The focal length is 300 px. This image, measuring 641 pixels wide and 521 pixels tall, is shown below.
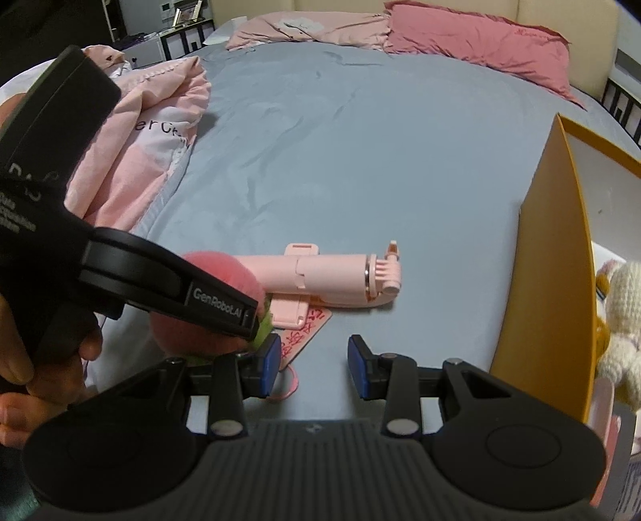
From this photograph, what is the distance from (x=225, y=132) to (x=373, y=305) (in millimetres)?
352

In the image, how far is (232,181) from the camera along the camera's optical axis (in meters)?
0.323

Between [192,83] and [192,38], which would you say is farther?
[192,38]

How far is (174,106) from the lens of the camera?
1.111ft

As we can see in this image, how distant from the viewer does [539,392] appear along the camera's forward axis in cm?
9.2

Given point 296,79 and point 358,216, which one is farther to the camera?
point 296,79

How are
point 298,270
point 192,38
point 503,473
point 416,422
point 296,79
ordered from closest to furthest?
point 503,473 → point 416,422 → point 298,270 → point 296,79 → point 192,38

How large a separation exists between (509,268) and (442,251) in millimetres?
65

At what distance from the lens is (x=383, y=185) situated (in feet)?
0.983

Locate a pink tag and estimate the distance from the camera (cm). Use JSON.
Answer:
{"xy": [304, 328], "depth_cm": 21.0}

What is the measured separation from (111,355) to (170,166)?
0.237m

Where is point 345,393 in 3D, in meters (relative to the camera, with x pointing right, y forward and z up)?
(0.019, 0.183, -0.080)

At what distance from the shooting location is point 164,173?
31.6 cm

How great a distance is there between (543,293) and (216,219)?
0.282 metres

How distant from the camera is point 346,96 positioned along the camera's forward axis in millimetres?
457

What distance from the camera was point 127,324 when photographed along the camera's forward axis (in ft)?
0.725

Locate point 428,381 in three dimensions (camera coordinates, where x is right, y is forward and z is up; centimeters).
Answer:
(3.5, 8.5, -3.5)

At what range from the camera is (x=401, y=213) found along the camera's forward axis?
10.75 inches
